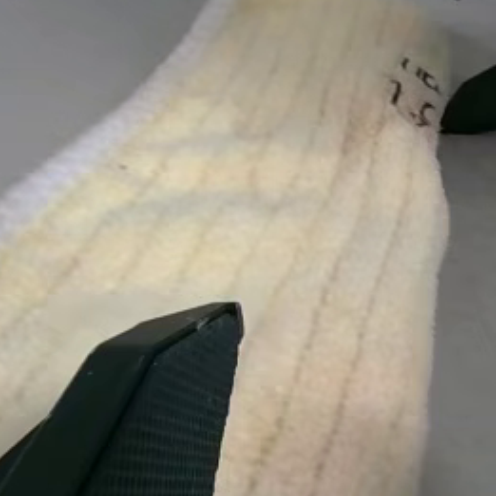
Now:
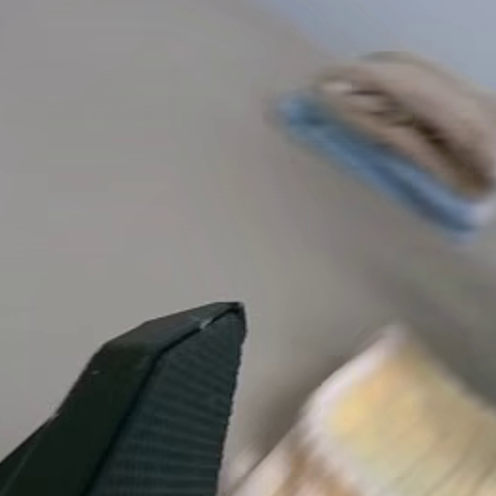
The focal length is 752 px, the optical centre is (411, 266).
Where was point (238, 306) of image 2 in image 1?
on the gripper
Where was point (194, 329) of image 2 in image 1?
on the gripper
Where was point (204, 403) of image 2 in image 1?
on the gripper
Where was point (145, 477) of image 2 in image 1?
on the gripper
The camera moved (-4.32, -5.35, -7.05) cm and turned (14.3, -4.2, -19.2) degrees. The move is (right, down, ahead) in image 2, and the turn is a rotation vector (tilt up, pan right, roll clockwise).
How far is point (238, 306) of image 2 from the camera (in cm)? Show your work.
Match in image 1: it moves with the camera, so can't triangulate
Depth ≈ 10.1 cm
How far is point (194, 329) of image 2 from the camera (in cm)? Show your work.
Match in image 1: it moves with the camera, so can't triangulate
Depth ≈ 8.6 cm
